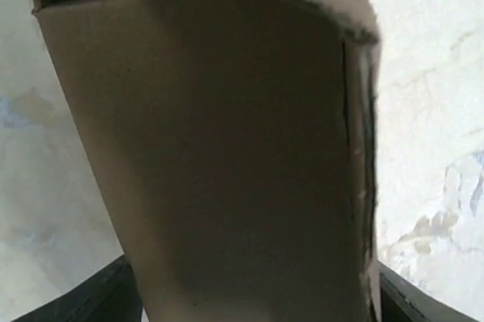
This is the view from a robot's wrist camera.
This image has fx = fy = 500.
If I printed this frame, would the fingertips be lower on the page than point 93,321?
no
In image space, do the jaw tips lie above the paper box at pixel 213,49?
no
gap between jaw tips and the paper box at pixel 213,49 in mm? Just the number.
77
